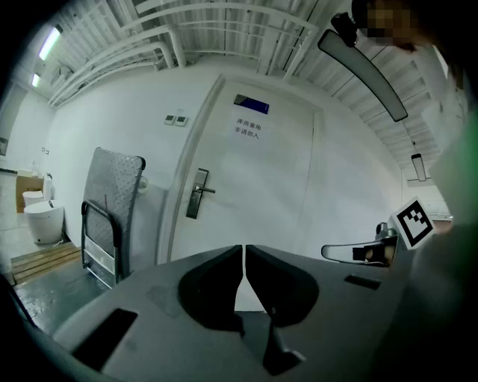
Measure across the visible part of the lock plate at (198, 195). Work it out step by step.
Physical size ≈ 31.7 cm
Edges: (196, 218), (208, 171)
Size in pixels = √((208 - 196)² + (218 - 171)²) = 49 px
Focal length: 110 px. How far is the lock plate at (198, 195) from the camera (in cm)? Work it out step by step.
Depth = focal length × physical size / size in pixels = 110 × 31.7 / 49 = 71.2 cm
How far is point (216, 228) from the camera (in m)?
0.710
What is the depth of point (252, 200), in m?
0.748
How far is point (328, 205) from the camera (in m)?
0.819
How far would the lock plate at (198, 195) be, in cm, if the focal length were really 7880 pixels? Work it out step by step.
Depth = focal length × physical size / size in pixels = 7880 × 31.7 / 49 = 5097.9 cm
